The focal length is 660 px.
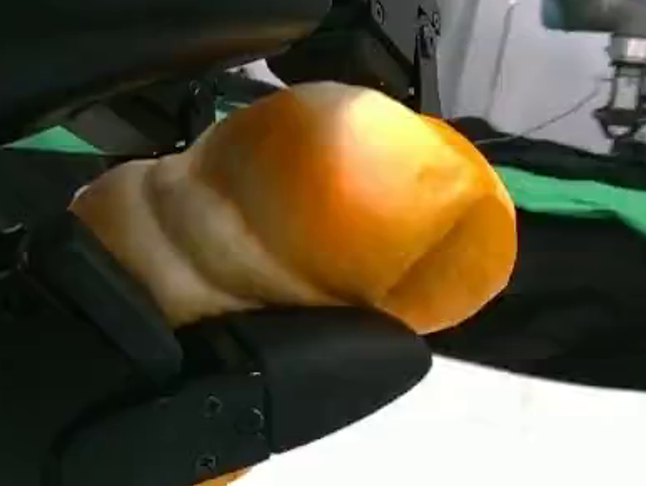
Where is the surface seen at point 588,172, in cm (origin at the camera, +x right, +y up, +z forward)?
(37.6, 10.0, 91.6)

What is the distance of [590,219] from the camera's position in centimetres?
64.0

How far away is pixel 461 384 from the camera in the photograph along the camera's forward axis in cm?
42.6

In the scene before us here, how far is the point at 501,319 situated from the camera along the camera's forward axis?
25.69 inches

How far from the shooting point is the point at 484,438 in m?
0.367

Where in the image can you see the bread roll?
[334,209]

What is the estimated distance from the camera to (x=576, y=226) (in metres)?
0.641

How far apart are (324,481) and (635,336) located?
454 mm

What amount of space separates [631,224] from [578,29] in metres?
0.517

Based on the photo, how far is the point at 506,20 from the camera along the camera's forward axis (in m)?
1.770

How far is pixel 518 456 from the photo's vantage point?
1.157 feet

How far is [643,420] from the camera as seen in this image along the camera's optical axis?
42.2 cm

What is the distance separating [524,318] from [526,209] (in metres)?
0.107

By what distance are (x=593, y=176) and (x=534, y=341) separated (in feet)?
1.225

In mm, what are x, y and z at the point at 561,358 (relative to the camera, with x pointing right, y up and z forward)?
(235, -113, 647)
